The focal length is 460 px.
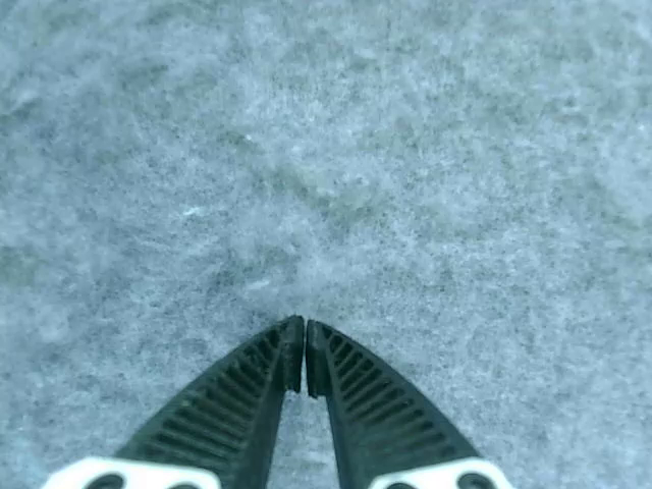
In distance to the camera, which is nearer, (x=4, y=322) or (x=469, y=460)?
(x=469, y=460)

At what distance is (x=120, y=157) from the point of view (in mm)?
144

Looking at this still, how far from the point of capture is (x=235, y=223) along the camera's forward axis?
5.49 inches

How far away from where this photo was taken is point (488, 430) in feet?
0.42

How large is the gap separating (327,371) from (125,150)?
0.311ft

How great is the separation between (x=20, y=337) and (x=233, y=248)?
0.07 meters

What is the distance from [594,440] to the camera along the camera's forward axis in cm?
12.7

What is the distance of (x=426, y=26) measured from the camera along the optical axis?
148mm

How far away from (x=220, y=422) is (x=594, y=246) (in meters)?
0.11

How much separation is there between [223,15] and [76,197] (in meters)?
0.07

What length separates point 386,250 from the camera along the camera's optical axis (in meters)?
0.14

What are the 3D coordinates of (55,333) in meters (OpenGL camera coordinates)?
(-0.083, -0.026, -0.136)

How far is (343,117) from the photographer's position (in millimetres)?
144

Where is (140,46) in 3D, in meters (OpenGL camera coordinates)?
(-0.064, 0.064, -0.149)

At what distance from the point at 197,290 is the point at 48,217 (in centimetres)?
5.2

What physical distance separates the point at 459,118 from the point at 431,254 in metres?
0.04

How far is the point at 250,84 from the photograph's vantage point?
5.75 inches

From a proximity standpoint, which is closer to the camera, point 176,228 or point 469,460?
point 469,460

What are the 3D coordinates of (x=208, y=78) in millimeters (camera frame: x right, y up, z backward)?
(-41, 53, -147)

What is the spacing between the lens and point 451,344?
13.3 cm
